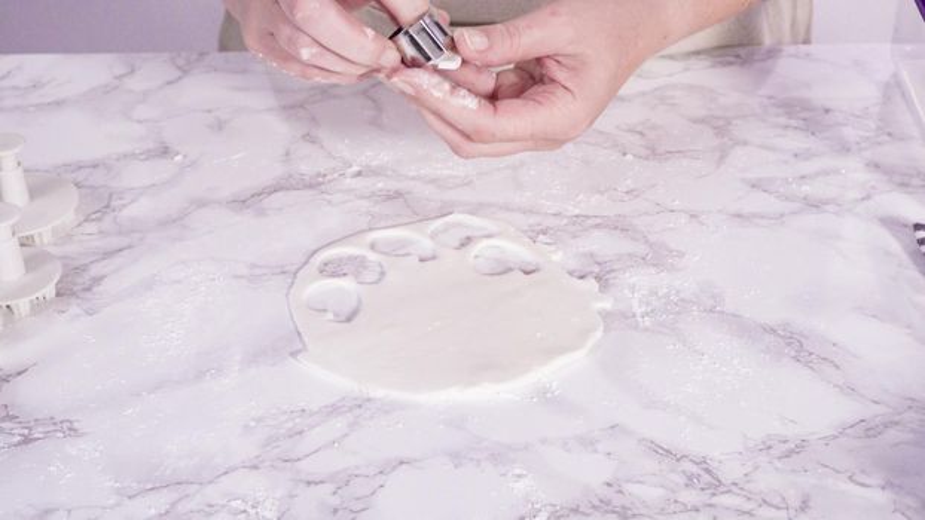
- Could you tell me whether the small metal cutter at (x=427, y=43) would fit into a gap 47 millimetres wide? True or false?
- True
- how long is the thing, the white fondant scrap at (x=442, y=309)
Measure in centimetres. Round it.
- 16 centimetres
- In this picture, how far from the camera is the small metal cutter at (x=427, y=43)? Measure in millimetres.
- 948 millimetres
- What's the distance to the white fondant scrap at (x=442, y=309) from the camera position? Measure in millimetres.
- 928 millimetres
